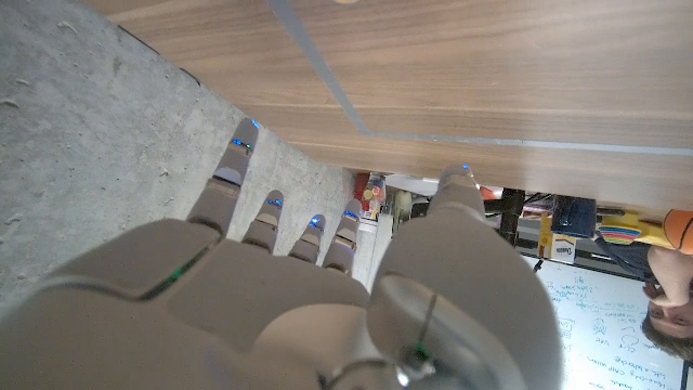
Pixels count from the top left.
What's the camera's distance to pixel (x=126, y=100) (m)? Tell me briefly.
Maybe 0.280 metres.
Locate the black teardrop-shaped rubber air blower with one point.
No black teardrop-shaped rubber air blower in view, so I can't say.
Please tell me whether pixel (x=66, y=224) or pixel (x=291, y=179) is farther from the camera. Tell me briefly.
Pixel (x=291, y=179).
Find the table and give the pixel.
(x=488, y=75)
